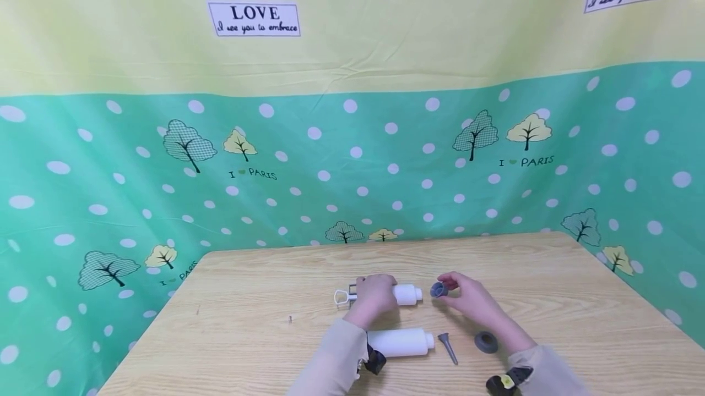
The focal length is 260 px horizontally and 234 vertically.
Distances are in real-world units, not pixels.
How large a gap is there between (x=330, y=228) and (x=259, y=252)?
0.216m

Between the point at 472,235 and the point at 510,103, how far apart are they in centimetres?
37.4

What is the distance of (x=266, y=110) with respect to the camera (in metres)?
0.476

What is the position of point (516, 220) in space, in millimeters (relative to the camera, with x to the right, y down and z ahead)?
(416, 63, 666)

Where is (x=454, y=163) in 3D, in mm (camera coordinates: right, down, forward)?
(223, -87, 583)

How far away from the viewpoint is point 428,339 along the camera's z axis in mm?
430

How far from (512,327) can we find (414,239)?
0.341 meters

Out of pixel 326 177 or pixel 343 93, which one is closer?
pixel 343 93

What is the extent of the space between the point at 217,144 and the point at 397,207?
430 mm

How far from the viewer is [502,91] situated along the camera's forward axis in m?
0.502

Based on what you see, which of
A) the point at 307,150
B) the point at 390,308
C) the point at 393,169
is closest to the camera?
the point at 390,308

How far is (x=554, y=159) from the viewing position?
56.5 cm

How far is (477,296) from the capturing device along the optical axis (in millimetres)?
420

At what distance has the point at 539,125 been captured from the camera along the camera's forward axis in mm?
524

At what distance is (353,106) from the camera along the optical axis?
1.627 feet

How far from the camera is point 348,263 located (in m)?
0.645

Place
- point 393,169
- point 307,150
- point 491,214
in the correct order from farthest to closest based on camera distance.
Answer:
1. point 491,214
2. point 393,169
3. point 307,150

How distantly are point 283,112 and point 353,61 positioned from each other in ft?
0.532

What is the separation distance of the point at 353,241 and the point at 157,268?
486 millimetres

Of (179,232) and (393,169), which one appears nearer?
(393,169)

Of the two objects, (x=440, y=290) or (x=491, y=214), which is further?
(x=491, y=214)

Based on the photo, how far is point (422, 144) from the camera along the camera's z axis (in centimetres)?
54.5

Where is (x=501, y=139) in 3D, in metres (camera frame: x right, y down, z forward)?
(0.320, -0.143, 0.565)
